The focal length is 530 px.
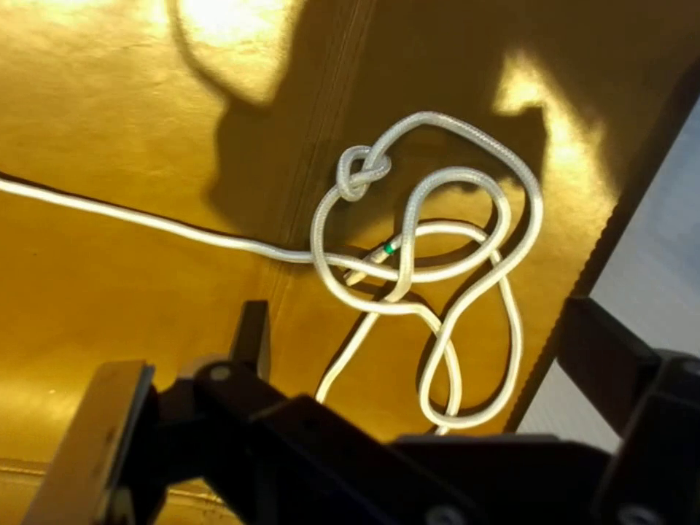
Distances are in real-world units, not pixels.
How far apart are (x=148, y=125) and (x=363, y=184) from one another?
108 mm

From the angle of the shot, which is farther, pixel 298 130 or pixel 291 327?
pixel 291 327

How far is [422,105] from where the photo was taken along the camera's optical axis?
255mm

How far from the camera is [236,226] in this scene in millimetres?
276

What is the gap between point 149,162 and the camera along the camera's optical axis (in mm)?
259

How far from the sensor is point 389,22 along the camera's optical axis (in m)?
0.238

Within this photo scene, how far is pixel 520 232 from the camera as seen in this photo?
0.279 meters

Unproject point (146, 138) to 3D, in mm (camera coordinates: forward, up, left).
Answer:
(254, 60, 98)

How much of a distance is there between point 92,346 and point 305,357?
0.123 m

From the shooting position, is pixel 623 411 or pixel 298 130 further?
pixel 298 130

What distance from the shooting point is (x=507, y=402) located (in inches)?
12.60

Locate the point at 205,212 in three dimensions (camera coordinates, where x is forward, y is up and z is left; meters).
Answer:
(0.272, 0.026, 0.075)

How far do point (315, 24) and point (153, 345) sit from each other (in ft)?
0.641

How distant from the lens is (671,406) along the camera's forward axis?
98 mm

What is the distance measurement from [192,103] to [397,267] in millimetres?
131

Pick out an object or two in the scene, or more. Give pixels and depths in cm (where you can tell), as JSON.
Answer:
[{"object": "tan chair seat", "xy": [74, 305], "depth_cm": 29.0}, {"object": "white rope", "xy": [393, 308]}, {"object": "knot", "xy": [359, 175], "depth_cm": 26.1}]

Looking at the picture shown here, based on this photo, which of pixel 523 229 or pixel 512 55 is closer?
pixel 512 55

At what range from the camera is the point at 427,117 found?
0.254 metres
